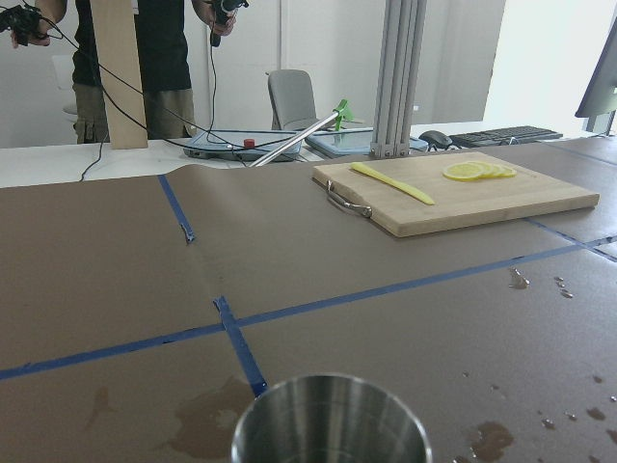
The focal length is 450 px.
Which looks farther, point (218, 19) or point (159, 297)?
point (218, 19)

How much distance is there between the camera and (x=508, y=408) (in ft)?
0.91

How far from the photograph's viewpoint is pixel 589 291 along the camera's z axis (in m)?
0.41

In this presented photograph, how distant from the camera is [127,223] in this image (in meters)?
0.51

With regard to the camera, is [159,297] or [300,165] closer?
[159,297]

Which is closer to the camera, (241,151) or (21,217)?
(21,217)

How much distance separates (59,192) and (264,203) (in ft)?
0.90

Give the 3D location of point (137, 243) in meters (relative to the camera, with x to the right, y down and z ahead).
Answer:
(-0.178, 0.010, 0.465)

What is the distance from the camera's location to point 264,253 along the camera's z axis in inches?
17.90

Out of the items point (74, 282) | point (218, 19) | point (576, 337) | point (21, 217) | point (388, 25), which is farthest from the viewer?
point (218, 19)

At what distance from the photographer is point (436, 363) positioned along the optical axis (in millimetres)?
312

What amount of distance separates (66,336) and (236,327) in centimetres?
12.2

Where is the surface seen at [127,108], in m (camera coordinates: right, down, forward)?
(-0.467, -0.324, 1.157)

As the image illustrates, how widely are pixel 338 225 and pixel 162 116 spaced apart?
1220 millimetres

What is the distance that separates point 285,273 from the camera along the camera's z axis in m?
0.42

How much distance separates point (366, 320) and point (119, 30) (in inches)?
41.55

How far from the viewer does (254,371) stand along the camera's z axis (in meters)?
0.30

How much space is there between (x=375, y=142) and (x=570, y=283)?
442mm

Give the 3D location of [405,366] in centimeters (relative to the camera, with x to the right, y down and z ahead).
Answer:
(6.6, 9.1, 30.8)

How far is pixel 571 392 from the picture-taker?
29.1cm

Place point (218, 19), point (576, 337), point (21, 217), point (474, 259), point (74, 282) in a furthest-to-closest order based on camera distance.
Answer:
point (218, 19)
point (21, 217)
point (474, 259)
point (74, 282)
point (576, 337)

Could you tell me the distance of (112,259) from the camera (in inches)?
16.96
